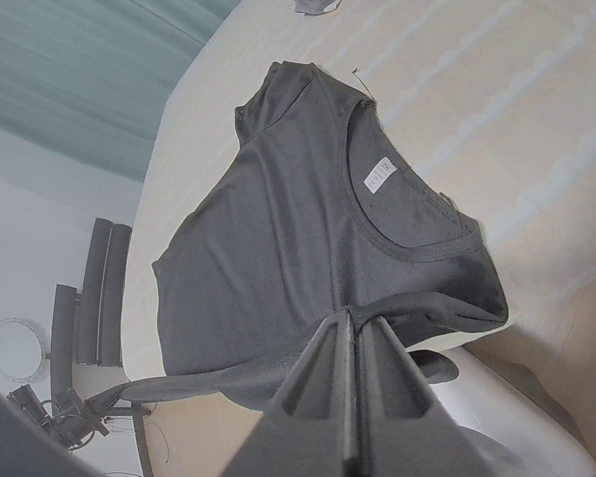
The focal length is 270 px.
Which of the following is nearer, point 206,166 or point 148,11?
point 206,166

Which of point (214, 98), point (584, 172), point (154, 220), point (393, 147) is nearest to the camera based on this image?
point (584, 172)

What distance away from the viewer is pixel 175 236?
0.562 metres

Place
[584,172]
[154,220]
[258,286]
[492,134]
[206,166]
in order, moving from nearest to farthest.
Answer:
[584,172], [492,134], [258,286], [206,166], [154,220]

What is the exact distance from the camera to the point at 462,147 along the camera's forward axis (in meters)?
0.175

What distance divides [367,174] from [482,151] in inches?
4.24

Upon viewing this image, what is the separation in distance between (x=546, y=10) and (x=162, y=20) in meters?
1.911

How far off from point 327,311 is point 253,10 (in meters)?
0.954

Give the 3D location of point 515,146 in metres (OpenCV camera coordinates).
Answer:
(0.155, -0.060, 0.142)

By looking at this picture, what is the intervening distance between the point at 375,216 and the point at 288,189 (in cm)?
13.2

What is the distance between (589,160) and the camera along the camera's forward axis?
0.102 meters

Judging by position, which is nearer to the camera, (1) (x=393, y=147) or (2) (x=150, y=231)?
(1) (x=393, y=147)

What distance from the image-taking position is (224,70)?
0.681 meters

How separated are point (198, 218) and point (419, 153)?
423mm

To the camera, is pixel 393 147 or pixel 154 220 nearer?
pixel 393 147

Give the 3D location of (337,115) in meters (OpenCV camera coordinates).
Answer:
(0.042, -0.135, 0.271)

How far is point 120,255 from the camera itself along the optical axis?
2.151m

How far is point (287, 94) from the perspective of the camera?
0.369 meters

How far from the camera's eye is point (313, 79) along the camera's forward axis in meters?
0.331

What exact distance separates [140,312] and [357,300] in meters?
0.725

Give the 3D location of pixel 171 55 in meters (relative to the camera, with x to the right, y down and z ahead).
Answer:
(-0.910, -1.154, 1.461)

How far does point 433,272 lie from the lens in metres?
0.181

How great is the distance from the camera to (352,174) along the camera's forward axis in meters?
0.255
